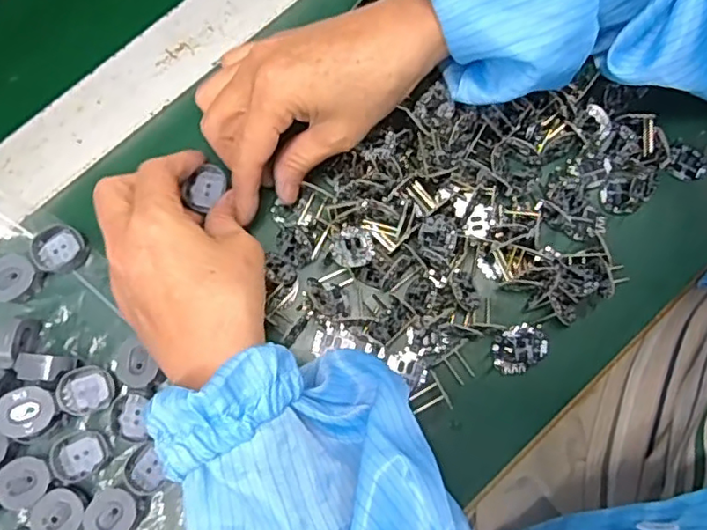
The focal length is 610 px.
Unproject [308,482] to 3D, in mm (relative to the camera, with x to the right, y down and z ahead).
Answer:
(-20, 99, 278)

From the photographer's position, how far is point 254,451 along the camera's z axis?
0.27 m

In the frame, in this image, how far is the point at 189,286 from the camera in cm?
29.1

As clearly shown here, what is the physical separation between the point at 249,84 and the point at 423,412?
19.9cm

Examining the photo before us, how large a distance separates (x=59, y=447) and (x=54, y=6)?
286 mm

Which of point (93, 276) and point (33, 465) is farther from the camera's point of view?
point (93, 276)

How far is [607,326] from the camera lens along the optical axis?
350mm

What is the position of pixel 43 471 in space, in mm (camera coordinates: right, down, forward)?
(-165, 110, 329)

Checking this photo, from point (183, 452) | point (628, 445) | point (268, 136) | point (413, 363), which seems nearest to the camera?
point (183, 452)

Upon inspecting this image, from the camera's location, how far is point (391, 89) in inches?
12.15

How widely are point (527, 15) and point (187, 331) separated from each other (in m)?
0.22

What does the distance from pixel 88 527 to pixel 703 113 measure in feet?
1.38

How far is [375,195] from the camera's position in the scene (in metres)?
0.35

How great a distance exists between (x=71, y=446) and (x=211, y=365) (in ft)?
0.38

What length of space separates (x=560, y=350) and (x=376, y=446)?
0.14 meters

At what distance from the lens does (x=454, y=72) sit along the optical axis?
336 mm

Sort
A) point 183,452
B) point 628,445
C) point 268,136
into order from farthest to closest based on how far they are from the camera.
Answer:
1. point 628,445
2. point 268,136
3. point 183,452

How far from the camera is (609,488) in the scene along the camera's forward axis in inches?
15.10

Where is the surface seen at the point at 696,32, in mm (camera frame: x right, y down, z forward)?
(181, -123, 316)

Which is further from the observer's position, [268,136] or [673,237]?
[673,237]

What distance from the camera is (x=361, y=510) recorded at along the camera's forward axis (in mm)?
267

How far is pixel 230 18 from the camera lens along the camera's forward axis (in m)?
0.39

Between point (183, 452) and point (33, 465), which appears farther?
point (33, 465)
